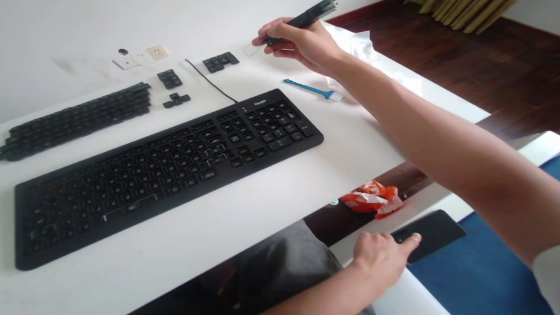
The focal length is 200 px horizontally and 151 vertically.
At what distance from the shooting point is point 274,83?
339mm

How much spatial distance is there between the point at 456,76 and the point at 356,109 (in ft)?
4.680

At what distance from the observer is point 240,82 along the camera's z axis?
1.124 feet

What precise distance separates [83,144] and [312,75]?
41.8 centimetres

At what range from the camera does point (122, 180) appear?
0.284 meters

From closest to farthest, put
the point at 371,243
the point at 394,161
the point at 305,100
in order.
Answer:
the point at 394,161, the point at 305,100, the point at 371,243

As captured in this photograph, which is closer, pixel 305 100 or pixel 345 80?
pixel 345 80

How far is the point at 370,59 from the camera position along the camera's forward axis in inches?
13.51

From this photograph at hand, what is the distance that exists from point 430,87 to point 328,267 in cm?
46.6

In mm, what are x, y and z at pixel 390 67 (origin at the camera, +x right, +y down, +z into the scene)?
(204, -217, 333)

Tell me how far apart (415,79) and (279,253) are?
482mm

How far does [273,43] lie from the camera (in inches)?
10.71

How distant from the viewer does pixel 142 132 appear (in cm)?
30.4

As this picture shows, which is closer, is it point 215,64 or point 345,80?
point 345,80

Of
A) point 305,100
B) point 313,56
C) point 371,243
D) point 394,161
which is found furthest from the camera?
point 371,243

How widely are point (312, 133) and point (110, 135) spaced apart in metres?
0.325

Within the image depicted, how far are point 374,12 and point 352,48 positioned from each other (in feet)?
6.342

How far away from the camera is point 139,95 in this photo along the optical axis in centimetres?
33.8

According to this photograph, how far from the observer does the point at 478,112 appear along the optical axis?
30.4 centimetres

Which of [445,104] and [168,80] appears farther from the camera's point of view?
[168,80]

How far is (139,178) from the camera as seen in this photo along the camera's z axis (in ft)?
0.928

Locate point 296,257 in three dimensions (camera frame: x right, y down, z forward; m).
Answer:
(0.028, 0.228, 0.407)

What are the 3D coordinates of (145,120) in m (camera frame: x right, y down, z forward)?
(-0.233, -0.085, 0.323)
